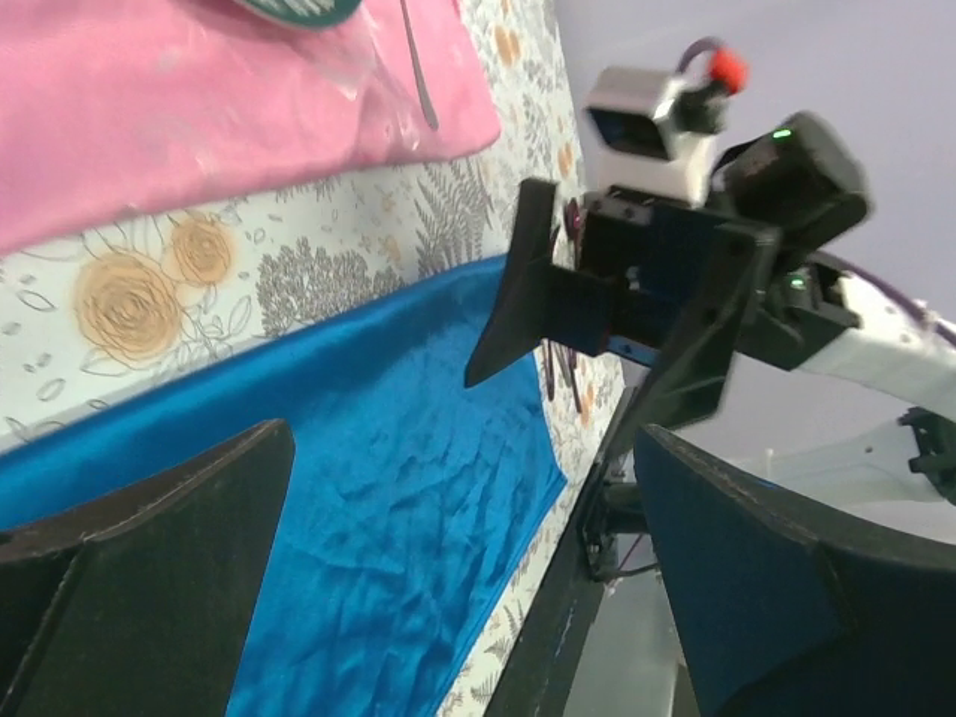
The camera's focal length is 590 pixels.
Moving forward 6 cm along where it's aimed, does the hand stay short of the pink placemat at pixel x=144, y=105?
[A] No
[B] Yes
[B]
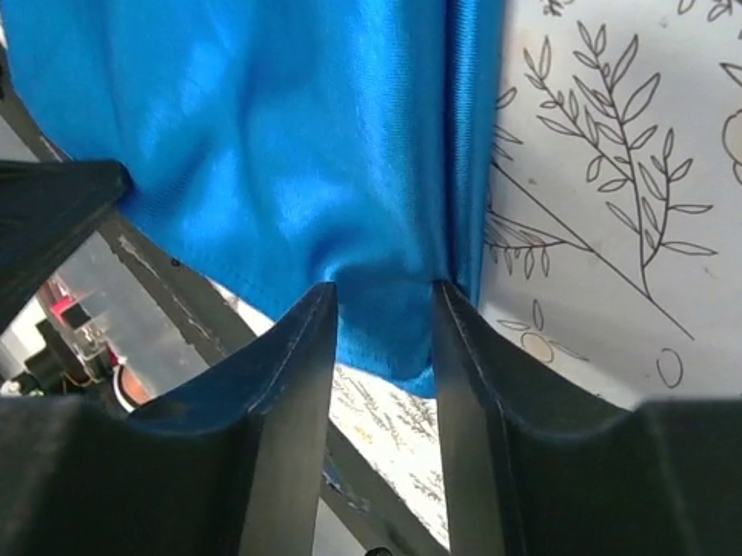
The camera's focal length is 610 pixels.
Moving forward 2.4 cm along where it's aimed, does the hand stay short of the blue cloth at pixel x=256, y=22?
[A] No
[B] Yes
[B]
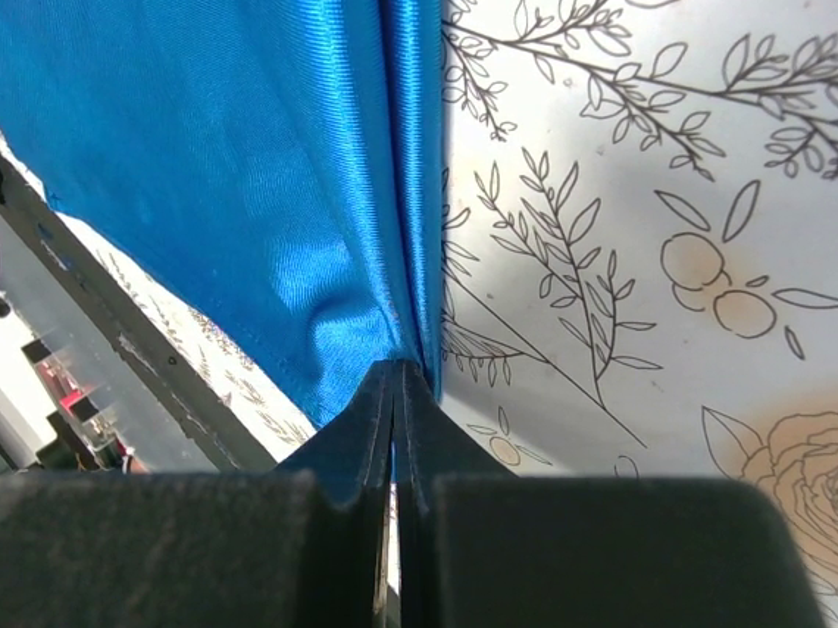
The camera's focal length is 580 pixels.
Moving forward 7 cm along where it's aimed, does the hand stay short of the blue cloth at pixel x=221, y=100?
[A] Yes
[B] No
[B]
